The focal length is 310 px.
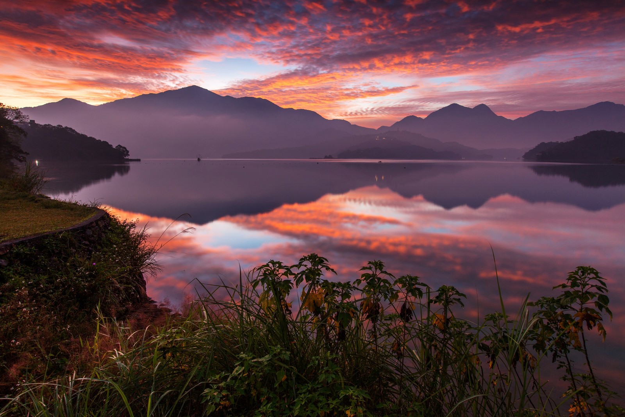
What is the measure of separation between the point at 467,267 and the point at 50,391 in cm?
1095

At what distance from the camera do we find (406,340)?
3.43 metres

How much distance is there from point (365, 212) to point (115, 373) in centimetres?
1905

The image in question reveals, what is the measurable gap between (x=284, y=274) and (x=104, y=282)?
5.02 meters

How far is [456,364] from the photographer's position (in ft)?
11.5

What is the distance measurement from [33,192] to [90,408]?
15.3 meters

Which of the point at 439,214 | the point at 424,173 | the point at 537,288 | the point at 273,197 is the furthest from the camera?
the point at 424,173

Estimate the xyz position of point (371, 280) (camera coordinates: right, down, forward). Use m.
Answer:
(0.64, 0.77, 3.36)

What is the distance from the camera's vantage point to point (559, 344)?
3.16 meters

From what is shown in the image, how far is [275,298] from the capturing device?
315cm

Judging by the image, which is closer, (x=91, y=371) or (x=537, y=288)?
(x=91, y=371)

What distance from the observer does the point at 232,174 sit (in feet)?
201

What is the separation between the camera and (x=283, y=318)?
329cm

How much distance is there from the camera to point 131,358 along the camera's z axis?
11.8 ft

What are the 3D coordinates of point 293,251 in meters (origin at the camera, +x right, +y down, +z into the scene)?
(-0.76, 1.74, 12.50)

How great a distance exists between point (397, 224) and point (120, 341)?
15.6m

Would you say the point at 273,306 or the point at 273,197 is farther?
the point at 273,197

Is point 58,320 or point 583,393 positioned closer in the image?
point 583,393

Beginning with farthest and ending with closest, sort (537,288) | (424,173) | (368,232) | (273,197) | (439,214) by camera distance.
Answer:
(424,173) → (273,197) → (439,214) → (368,232) → (537,288)

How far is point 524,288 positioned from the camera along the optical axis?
29.7ft

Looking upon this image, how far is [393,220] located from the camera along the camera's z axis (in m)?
19.0

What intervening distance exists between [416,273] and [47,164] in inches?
3860

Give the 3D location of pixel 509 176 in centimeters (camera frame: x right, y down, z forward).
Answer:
(3445, -560, 5459)
